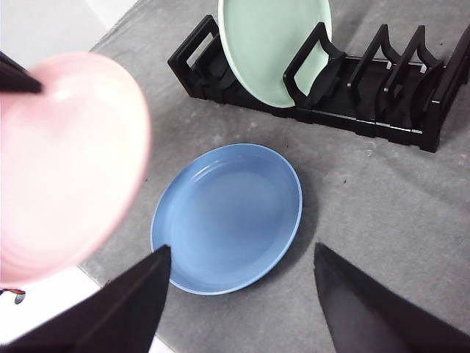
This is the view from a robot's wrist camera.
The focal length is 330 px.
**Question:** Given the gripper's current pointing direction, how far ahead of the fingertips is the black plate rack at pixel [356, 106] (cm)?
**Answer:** Approximately 28.6 centimeters

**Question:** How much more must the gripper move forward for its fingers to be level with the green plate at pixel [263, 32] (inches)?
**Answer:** Approximately 14.0 inches

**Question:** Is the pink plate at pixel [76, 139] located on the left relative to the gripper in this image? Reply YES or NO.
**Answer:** YES

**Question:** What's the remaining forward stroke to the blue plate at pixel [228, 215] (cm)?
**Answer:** Approximately 26.5 centimeters

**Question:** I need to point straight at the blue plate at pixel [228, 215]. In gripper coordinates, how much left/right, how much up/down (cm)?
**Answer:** Left by 1.7 centimeters, then down by 12.4 centimeters

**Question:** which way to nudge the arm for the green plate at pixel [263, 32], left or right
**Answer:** Right

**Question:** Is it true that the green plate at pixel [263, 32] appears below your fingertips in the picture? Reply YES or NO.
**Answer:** NO

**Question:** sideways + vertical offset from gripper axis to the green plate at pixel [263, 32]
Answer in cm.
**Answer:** Right by 2.8 centimeters, then up by 8.8 centimeters

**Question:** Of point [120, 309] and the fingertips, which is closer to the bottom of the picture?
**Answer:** Point [120, 309]

